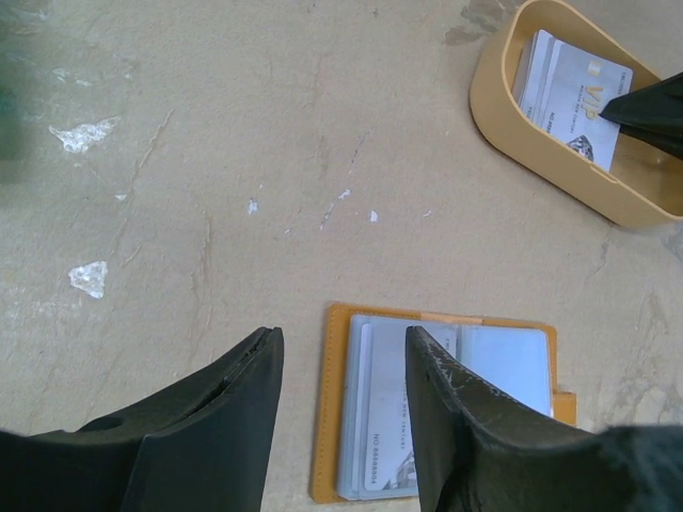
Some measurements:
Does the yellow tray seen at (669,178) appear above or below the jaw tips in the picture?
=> above
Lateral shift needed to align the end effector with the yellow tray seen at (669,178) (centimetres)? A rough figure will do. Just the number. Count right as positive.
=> +25
